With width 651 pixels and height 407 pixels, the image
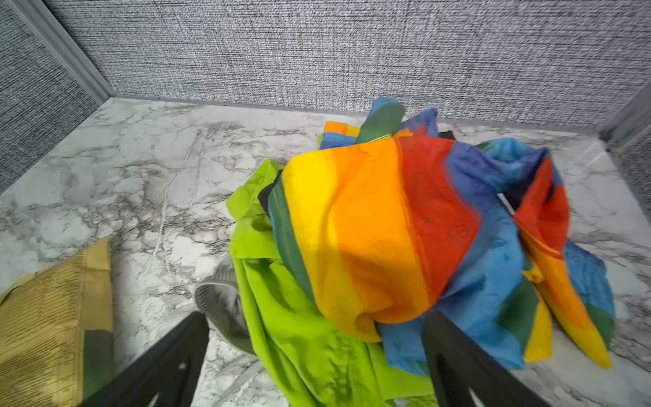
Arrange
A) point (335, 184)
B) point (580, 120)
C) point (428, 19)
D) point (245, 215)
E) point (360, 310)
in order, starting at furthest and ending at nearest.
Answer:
1. point (580, 120)
2. point (428, 19)
3. point (245, 215)
4. point (335, 184)
5. point (360, 310)

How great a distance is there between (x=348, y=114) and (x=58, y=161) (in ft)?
2.089

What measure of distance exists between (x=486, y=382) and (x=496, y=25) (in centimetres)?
49.0

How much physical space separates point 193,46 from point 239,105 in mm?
148

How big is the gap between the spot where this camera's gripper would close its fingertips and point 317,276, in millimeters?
78

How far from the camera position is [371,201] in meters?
0.173

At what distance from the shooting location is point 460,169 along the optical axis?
20.3 centimetres

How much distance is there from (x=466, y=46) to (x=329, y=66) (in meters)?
0.247

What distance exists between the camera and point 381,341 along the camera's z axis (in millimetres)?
189

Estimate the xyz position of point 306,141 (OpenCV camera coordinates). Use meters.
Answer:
(-0.022, -0.102, 0.460)

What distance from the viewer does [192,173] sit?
43.9 cm

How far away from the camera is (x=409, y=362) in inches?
6.62

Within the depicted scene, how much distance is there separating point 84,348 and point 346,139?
0.378 meters

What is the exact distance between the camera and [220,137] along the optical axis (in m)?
0.490

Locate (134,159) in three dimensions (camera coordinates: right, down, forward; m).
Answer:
(-0.380, -0.072, 0.476)

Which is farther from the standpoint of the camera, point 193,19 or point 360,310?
point 193,19

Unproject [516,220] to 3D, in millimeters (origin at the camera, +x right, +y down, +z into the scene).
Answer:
(153, 18, 173)

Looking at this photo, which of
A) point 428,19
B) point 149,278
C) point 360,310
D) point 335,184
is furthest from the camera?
point 428,19

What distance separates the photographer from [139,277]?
334mm

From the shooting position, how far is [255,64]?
19.95 inches

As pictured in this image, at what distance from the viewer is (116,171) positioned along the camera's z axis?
0.461 m

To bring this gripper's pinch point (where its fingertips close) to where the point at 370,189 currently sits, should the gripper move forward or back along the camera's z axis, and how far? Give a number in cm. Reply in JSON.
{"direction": "forward", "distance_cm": 8.3}

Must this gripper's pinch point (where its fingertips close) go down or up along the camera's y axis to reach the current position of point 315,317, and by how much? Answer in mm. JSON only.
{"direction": "down", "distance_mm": 58}

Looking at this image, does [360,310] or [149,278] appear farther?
[149,278]

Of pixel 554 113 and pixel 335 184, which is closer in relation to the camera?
pixel 335 184

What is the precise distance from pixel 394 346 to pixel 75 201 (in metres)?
0.579

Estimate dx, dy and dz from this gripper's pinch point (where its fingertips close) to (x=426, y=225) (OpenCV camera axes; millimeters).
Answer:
(81, -30, 71)
